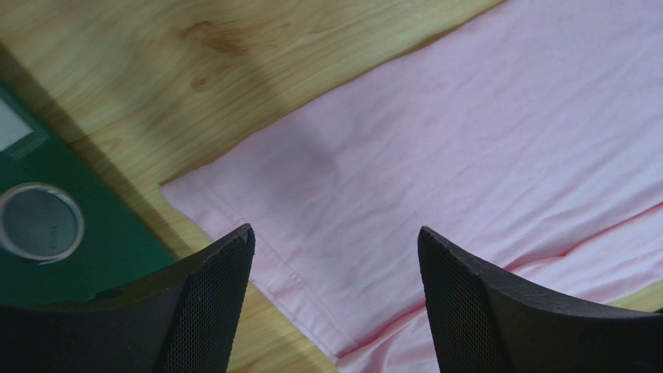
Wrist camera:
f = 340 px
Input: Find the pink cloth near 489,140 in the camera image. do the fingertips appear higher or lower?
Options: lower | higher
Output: lower
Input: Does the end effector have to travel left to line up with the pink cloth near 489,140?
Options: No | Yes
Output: No
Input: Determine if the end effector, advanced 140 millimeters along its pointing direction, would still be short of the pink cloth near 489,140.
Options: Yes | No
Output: No
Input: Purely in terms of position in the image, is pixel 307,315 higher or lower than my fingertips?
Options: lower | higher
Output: lower
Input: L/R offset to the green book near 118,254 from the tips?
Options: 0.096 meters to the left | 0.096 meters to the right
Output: 0.096 meters to the left
